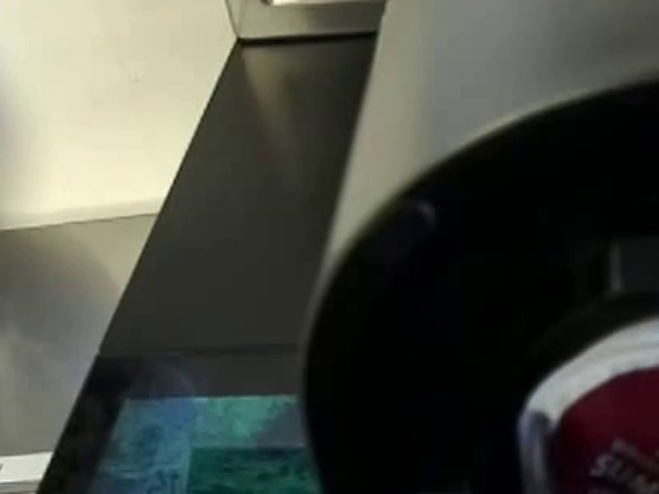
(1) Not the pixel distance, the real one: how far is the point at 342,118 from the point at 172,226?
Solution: About 6.9 centimeters.
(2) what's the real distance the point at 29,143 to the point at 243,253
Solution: About 22.2 centimeters.
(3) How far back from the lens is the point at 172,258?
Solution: About 33.0 centimeters.
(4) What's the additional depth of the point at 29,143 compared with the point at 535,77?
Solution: About 37.5 centimeters.
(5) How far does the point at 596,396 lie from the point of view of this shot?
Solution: About 15.1 centimeters.
